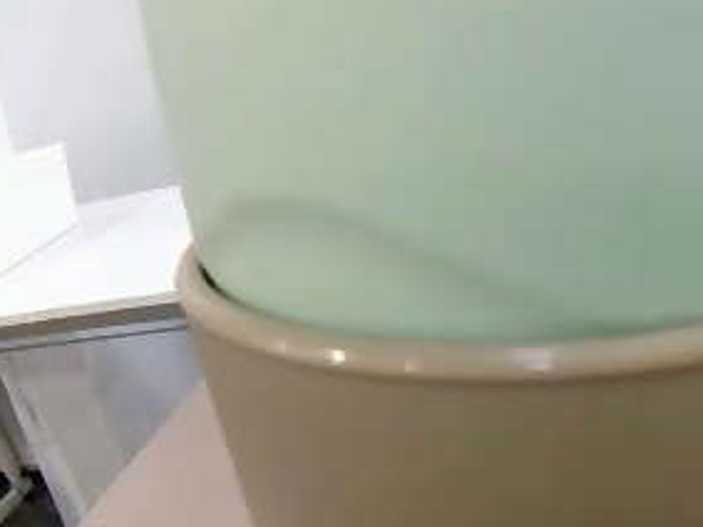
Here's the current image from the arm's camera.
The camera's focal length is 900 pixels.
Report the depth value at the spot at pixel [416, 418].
~7.0 centimeters
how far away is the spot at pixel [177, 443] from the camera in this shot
~66.9 centimeters
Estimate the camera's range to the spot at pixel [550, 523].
~6.9 centimeters
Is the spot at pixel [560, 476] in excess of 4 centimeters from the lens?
yes
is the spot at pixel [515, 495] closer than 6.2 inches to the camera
yes
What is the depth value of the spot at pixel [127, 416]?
~218.1 centimeters
